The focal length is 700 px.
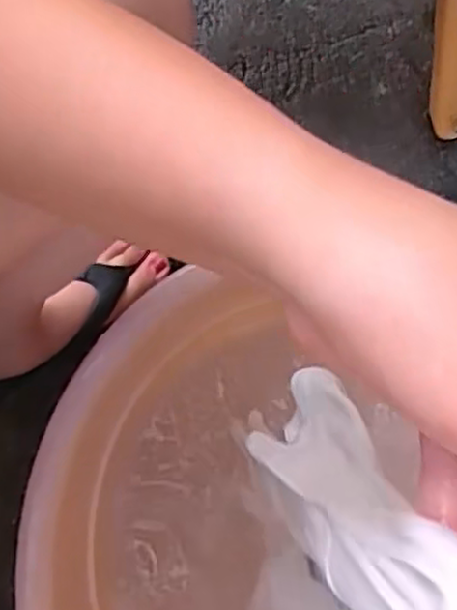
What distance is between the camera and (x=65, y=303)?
0.608m

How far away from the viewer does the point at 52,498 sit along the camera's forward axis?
52.4cm

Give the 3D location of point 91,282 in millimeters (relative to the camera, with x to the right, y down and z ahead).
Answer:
(-123, -22, 630)

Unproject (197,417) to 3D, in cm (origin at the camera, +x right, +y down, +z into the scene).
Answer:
(-2.7, 9.0, 62.2)

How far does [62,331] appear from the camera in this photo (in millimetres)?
618

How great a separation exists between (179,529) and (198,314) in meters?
0.183

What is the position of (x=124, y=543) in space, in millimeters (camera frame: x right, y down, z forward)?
(-85, 184, 603)

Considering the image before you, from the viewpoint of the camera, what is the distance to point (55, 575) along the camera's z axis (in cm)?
52.0

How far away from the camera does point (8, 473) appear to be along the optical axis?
66.2cm

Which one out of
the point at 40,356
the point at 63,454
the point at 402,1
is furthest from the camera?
the point at 402,1

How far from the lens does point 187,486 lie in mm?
616

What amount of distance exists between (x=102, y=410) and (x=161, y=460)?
10.3 centimetres

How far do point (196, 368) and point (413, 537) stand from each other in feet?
1.408

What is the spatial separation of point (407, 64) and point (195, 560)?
0.505 metres

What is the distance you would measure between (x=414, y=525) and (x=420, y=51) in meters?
0.613

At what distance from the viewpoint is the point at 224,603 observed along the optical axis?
0.602 meters

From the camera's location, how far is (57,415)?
523mm

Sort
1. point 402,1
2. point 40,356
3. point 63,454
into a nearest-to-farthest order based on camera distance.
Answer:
point 63,454, point 40,356, point 402,1

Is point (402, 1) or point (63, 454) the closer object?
point (63, 454)

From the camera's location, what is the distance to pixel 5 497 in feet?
2.157

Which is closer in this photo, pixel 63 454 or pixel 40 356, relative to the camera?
pixel 63 454

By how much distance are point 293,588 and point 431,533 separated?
0.316m

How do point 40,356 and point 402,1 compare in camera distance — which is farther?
point 402,1
